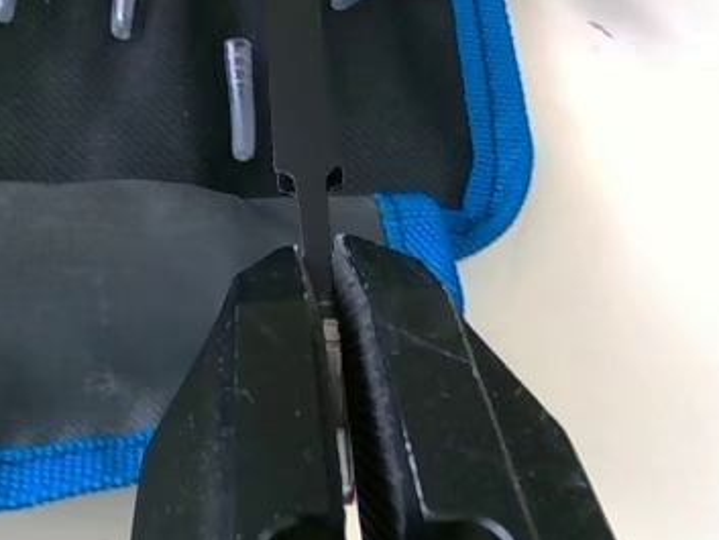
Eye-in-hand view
Estimate the distance between the camera and the slim black tweezer at column 294, row 49. (in centimeters) Tell me briefly.
=> It's 12.1 cm away.
Estimate the distance between the camera and the spot at column 691, row 159. (in centimeters) Tell me briefly.
=> It's 18.5 cm away.
Estimate the distance between the camera and the spot at column 451, row 447. (in centimeters) Tell me briefly.
=> It's 6.6 cm away.
